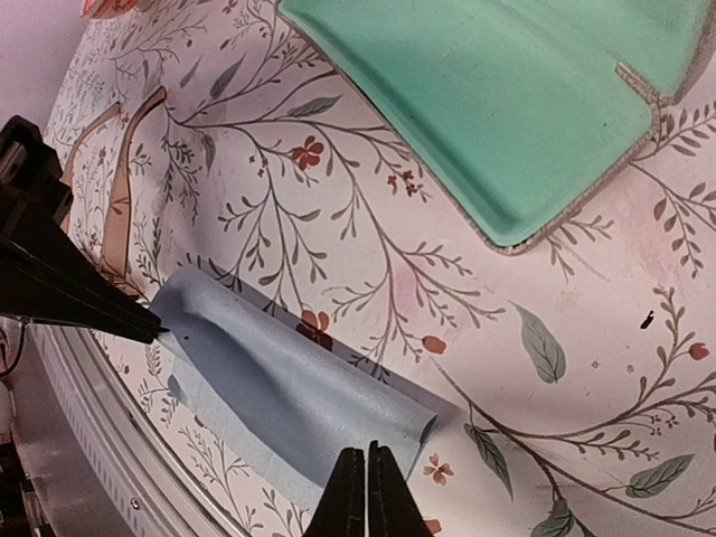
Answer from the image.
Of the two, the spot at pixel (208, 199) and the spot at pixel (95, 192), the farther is the spot at pixel (95, 192).
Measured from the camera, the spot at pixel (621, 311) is nine centimetres away.
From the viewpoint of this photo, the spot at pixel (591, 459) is nine centimetres away.
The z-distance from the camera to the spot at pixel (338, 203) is fifteen centimetres.
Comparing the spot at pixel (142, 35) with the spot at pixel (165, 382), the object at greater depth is the spot at pixel (142, 35).
